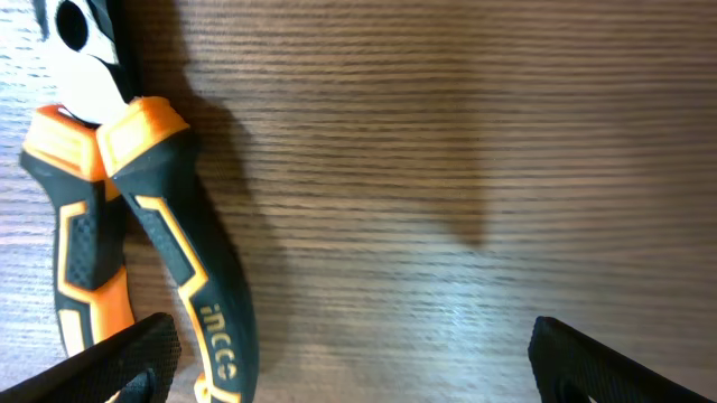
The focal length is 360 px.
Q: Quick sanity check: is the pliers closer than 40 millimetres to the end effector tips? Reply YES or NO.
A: NO
